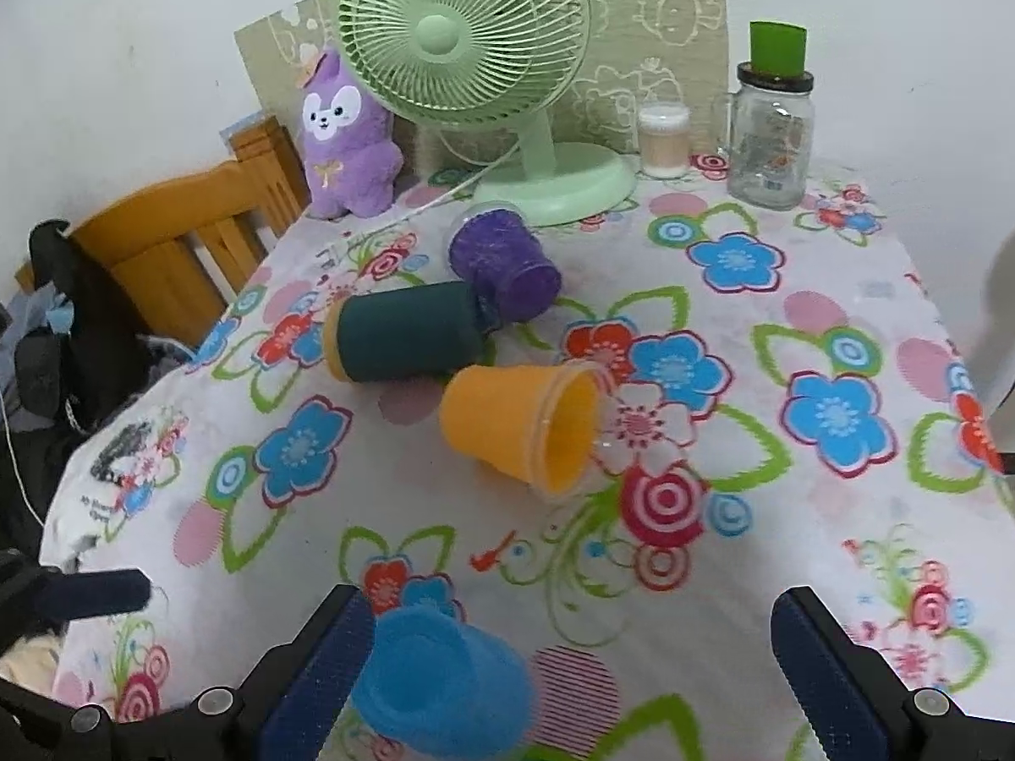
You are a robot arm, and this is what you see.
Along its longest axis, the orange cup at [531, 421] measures 89 mm.
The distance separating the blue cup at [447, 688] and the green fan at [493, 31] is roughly 401 mm.
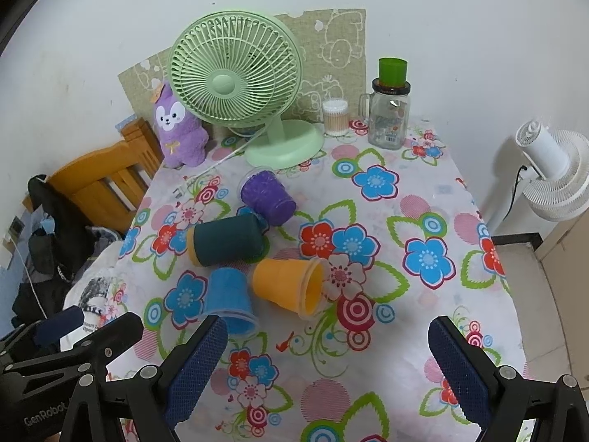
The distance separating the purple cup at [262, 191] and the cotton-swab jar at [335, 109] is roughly 255 mm.
